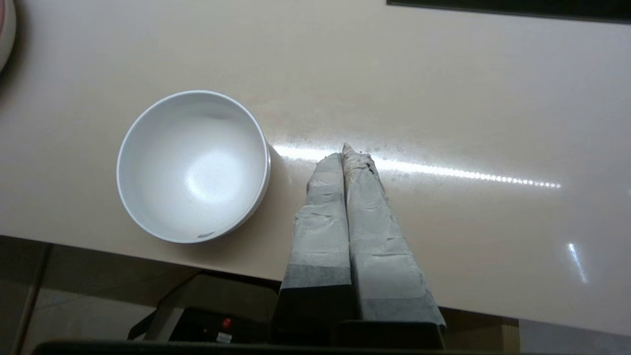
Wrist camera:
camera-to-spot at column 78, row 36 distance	0.333 meters
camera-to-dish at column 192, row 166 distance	0.297 meters
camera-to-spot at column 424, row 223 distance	0.285 meters
